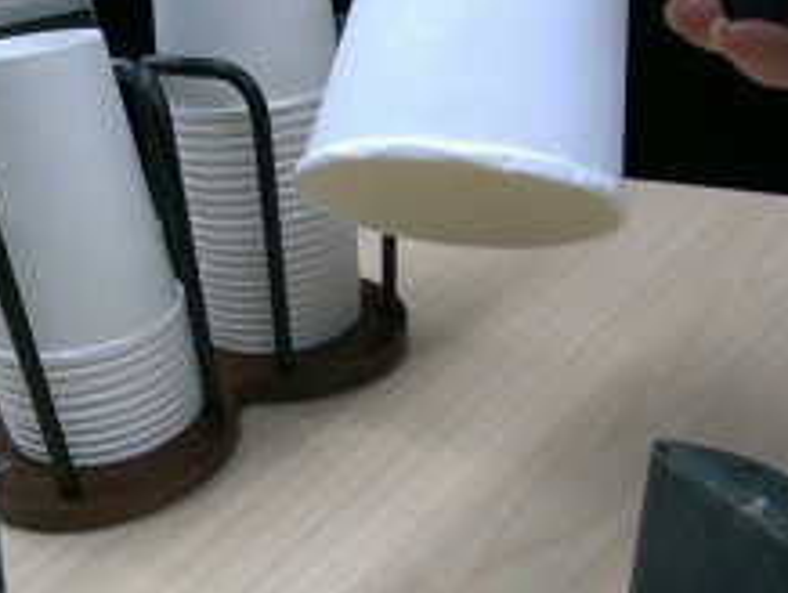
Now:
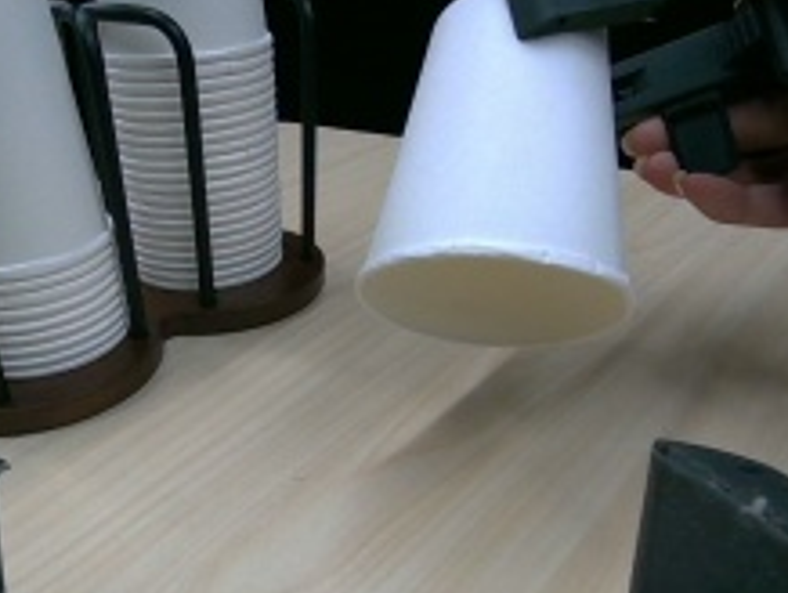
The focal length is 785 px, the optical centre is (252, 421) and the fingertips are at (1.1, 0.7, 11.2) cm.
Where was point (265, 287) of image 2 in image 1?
[347, 347]
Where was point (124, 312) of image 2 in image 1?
[197, 387]
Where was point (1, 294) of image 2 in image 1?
[67, 380]
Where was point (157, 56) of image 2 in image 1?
[227, 109]
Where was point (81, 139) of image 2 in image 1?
[147, 206]
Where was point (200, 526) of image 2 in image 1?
out of view
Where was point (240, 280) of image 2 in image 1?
[319, 340]
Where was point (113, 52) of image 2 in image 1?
[180, 107]
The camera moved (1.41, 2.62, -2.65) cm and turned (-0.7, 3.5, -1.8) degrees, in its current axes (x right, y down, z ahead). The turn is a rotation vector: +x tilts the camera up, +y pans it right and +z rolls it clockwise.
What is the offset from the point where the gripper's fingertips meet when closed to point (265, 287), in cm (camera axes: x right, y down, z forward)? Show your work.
In image 1: (347, 347)
Lens distortion: small
Corrected for the turn = (347, 347) rotated by (0.7, -3.5, 1.8) degrees = (301, 340)
Parallax in y = 340 - 287 = 53 px
Pixels from centre = 340 - 421 = -81 px
Depth = (focal length × move down - pixels from centre × move ahead) / parallax = (785 × 2.62 - (-81) × (-2.65)) / 53 = (2056.7 - 214.65) / 53 = 1842.05 / 53 = 34.8 cm
Right of the camera = (x - centre x) × depth / focal length = (265 - 252) × 34.8 / 785 = 0.6 cm
Down from the camera = (y - centre y) × depth / focal length = (287 - 421) × 34.8 / 785 = -5.9 cm
From the fingertips = (right, down, depth) - fingertips = (0.6, -5.9, 34.8) - (1.1, 0.7, 11.2) = (-0.5, -6.6, 23.6) cm
Would the fingertips close on that exact spot? no
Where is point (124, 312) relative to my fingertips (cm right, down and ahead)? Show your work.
In image 1: (197, 387)
Lens distortion: small
Corrected for the turn = (197, 387) rotated by (0.7, -3.5, 1.8) degrees = (150, 375)
Parallax in y = 375 - 312 = 63 px
Pixels from centre = 375 - 421 = -46 px
Depth = (focal length × move down - pixels from centre × move ahead) / parallax = (785 × 2.62 - (-46) × (-2.65)) / 63 = (2056.7 - 121.9) / 63 = 1934.8 / 63 = 30.7 cm
Right of the camera = (x - centre x) × depth / focal length = (124 - 252) × 30.7 / 785 = -5.0 cm
Down from the camera = (y - centre y) × depth / focal length = (312 - 421) × 30.7 / 785 = -4.3 cm
From the fingertips = (right, down, depth) - fingertips = (-5.0, -4.3, 30.7) - (1.1, 0.7, 11.2) = (-6.1, -5.0, 19.5) cm
Would the fingertips close on that exact spot? no
